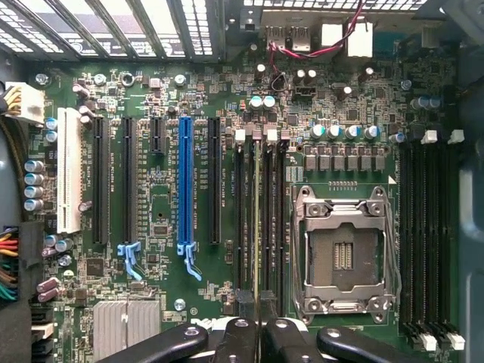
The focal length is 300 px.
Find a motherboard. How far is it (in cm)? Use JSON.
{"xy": [212, 192], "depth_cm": 21.6}
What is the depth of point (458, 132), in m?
0.211
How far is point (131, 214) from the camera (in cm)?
21.3
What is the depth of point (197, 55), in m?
0.211
